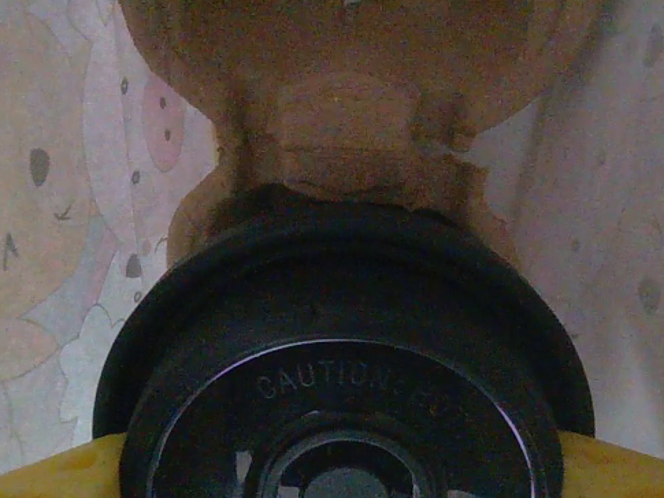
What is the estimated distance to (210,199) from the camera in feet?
0.35

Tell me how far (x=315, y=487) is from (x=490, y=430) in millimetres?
26

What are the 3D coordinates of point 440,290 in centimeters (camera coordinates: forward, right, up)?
(8.2, 1.7, -0.6)

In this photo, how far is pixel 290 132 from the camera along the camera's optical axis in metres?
0.10

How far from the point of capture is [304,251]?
8.4 cm

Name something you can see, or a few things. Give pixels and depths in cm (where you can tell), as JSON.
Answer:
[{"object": "brown cardboard cup carrier", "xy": [345, 52]}, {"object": "round black lid", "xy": [345, 394], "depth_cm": 7.2}]

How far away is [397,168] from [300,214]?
2.7 cm

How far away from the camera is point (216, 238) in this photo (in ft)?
0.28

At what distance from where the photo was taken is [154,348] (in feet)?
0.29

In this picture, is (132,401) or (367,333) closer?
(367,333)

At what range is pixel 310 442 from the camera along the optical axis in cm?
7.1

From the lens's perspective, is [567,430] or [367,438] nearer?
[367,438]

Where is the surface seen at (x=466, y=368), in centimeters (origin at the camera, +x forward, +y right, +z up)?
(7.1, 1.8, -1.6)

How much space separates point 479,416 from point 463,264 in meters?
0.02

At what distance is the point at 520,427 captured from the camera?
0.237 feet

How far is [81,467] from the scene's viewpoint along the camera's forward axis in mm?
78
